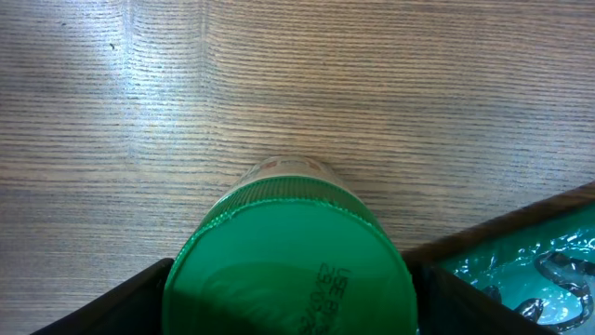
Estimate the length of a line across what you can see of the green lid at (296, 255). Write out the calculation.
Physical size ≈ 5.5 cm
Edge pixels: (178, 255), (399, 255)
Size in the image = 399 - 178 = 221 px
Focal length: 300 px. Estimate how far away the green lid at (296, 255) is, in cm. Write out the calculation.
Depth = focal length × physical size / size in the image = 300 × 5.5 / 221 = 7.5 cm
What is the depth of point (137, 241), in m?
0.16
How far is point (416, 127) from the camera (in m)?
0.15
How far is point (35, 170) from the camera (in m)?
0.16
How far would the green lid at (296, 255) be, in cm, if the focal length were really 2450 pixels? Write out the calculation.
Depth = focal length × physical size / size in the image = 2450 × 5.5 / 221 = 61.0 cm
